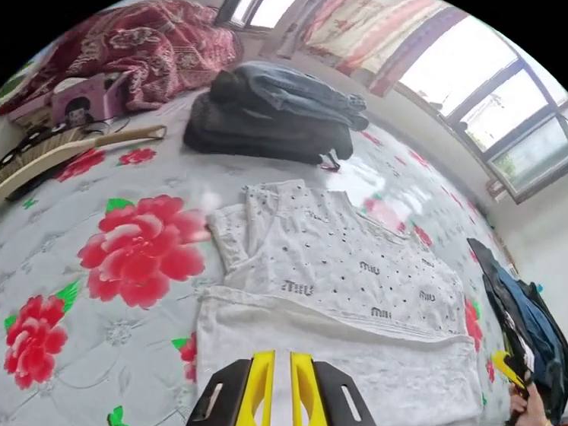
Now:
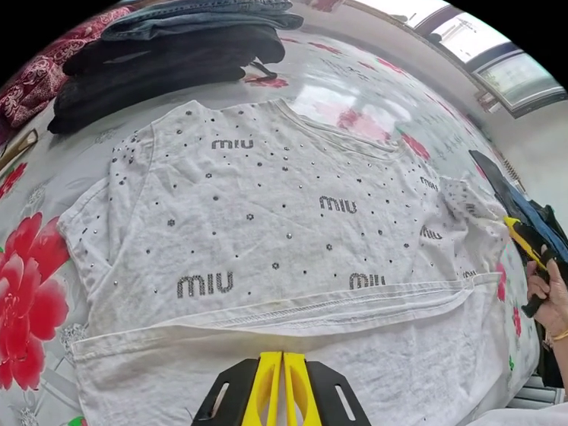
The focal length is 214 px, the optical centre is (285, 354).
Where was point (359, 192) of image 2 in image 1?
[382, 263]
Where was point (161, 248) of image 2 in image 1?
[278, 260]
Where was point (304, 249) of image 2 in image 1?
[349, 287]
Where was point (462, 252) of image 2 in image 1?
[446, 313]
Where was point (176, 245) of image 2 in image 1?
[286, 261]
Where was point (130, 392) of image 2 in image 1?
[241, 329]
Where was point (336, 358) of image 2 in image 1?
[361, 350]
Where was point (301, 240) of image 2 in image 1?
[348, 281]
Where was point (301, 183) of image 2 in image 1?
[351, 251]
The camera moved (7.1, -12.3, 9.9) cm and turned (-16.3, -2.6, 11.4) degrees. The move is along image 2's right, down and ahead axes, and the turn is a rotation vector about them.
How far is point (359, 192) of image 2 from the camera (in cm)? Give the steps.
Same point in image 1: (382, 263)
Lens distortion: too large to triangulate
Estimated depth ≈ 20.7 cm
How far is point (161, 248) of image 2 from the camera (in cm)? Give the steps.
Same point in image 1: (278, 260)
Lens distortion: too large to triangulate
Estimated depth ≈ 15.2 cm
